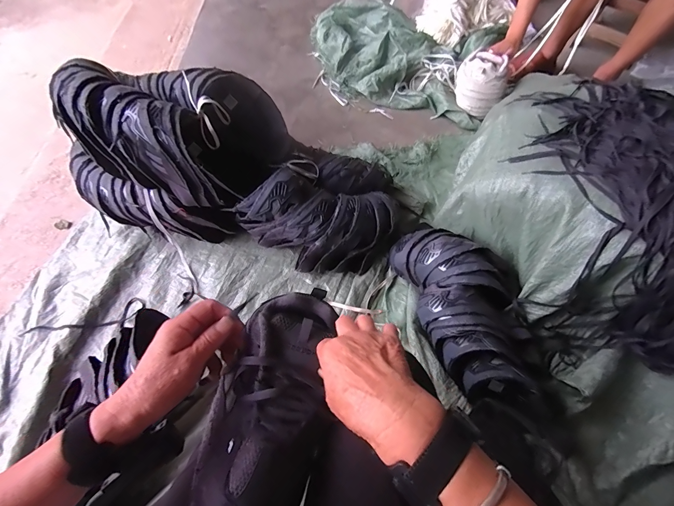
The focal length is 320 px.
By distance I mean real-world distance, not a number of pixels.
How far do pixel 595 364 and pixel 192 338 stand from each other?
798mm

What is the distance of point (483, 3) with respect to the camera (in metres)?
1.410

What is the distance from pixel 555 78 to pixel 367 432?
1.104 metres

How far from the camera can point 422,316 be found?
733mm

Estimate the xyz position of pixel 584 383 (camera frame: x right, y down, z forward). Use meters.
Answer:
(0.504, 0.266, 0.658)

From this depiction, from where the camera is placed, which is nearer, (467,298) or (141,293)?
(467,298)

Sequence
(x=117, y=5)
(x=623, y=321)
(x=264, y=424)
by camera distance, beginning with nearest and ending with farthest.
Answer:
(x=264, y=424) < (x=623, y=321) < (x=117, y=5)

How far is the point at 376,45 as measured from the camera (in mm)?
1195

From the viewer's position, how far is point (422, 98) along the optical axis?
1.215 m

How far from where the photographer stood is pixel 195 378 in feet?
0.986

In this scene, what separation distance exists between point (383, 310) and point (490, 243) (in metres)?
0.321

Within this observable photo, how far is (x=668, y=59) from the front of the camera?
1.067 m

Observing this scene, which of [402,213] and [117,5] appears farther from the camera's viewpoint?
[117,5]

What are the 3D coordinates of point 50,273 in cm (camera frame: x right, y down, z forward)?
(-79.5, 5.8, 89.3)

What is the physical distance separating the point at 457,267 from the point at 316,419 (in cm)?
50.4

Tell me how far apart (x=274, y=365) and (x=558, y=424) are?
2.293 feet

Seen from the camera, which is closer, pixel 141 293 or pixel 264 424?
pixel 264 424

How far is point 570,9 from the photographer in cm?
110.3

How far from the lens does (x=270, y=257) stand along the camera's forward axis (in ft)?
2.976

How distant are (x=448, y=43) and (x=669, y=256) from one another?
1.227 meters

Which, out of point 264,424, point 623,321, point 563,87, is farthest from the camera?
point 563,87

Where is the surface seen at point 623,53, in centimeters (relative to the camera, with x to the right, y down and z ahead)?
(95.7, -66.6, 107.7)

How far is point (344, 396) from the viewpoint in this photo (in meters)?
0.251
